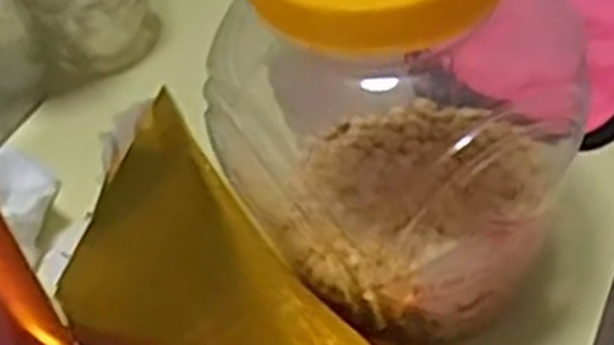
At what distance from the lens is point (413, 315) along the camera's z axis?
0.452 meters

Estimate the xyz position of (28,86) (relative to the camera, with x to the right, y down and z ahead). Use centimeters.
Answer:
(-15.9, -5.0, 63.4)

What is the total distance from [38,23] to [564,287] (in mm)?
327

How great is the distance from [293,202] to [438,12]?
0.462 feet

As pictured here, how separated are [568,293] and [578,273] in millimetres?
13

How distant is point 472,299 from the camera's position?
44.8 cm

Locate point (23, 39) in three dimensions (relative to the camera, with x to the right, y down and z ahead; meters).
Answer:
(-0.159, -0.075, 0.622)

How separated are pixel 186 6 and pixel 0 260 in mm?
294

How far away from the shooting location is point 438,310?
1.451ft

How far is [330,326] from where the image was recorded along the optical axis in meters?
0.419

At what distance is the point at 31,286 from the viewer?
420 millimetres

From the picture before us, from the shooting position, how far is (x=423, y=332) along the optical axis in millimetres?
462

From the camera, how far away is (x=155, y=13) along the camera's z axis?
0.683m

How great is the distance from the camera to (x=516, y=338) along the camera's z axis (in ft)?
1.544

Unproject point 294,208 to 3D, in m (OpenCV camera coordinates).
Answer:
(-0.005, 0.015, 0.466)

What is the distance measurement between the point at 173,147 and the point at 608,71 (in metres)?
0.224

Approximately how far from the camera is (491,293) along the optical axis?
450 mm
